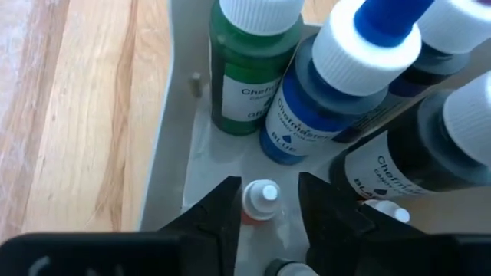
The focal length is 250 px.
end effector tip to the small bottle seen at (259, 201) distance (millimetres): 10
